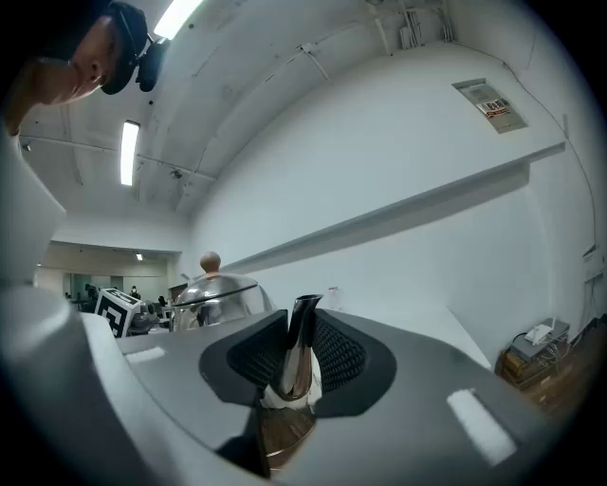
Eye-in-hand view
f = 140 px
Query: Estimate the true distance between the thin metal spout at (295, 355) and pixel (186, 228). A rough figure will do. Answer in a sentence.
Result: From the thin metal spout at (295, 355) to pixel (186, 228) it is 406 cm.
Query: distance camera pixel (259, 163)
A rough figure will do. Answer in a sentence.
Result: The z-distance from the camera to pixel (259, 163) is 148 cm.
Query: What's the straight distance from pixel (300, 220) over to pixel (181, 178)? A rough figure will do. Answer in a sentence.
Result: The segment joining pixel (300, 220) and pixel (181, 178) has a length of 258 cm.
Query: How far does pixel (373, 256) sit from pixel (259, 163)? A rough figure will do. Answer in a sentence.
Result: Measured point to point, pixel (259, 163) and pixel (373, 256) are 151 cm apart.
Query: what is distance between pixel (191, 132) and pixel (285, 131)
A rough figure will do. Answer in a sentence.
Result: A straight line from pixel (191, 132) to pixel (285, 131) would be 130 cm long.
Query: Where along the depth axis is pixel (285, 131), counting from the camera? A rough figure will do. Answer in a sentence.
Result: The estimated depth of pixel (285, 131) from the camera is 130 cm.
